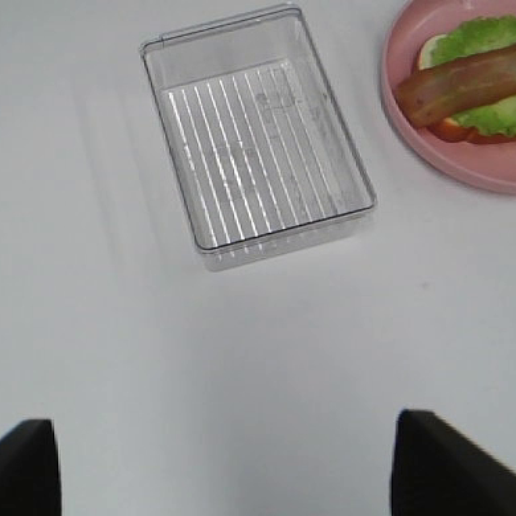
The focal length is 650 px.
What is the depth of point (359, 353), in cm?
46.9
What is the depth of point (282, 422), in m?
0.45
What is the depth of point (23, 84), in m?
0.56
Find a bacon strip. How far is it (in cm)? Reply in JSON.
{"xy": [433, 93], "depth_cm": 50.6}
